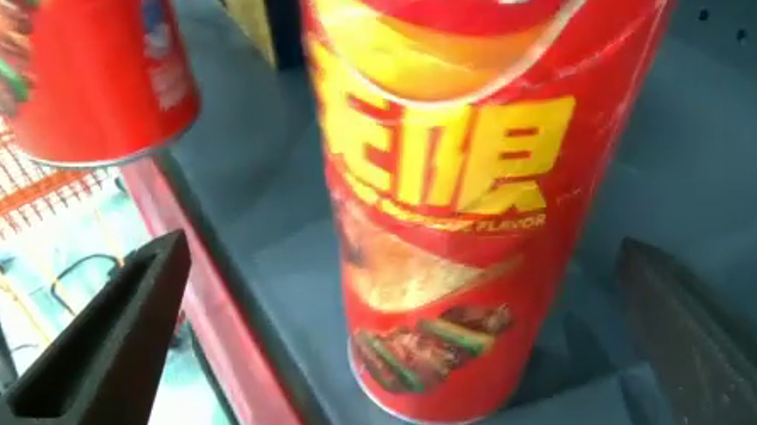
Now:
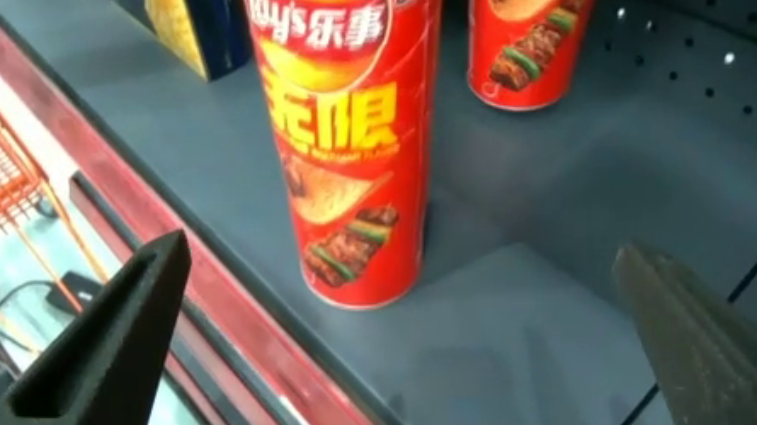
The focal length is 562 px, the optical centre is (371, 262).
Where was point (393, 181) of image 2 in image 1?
[520, 271]
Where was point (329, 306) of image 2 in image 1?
[378, 410]
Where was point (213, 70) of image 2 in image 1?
[282, 52]
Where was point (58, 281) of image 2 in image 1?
[122, 259]
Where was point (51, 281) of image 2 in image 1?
[115, 257]
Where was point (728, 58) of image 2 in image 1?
out of view
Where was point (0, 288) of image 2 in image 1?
[68, 257]
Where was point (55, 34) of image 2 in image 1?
hidden
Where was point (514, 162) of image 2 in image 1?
[671, 231]
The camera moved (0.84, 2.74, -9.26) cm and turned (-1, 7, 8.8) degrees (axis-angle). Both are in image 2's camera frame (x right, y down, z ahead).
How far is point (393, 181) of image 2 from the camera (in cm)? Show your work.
Same point in image 1: (520, 271)
Lens distortion: small
With the camera's turn undone = (520, 271) rotated by (1, -7, -8.8) degrees = (448, 244)
Shift in y = 244 - 181 = 63 px
Pixels from centre = 244 - 262 = -18 px
Depth = (focal length · move down - pixels from centre · move ahead) / shift = (562 · 2.74 - (-18) · (-9.26)) / 63 = (1539.88 - 166.68) / 63 = 1373.2 / 63 = 21.8 cm
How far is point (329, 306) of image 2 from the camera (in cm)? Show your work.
Same point in image 1: (378, 410)
Lens distortion: small
With the camera's turn undone = (378, 410) rotated by (1, -7, -8.8) degrees = (331, 403)
Shift in y = 403 - 306 = 97 px
Pixels from centre = 403 - 262 = 141 px
Depth = (focal length · move down - pixels from centre · move ahead) / shift = (562 · 2.74 - 141 · (-9.26)) / 97 = (1539.88 - (-1305.66)) / 97 = 2845.54 / 97 = 29.3 cm
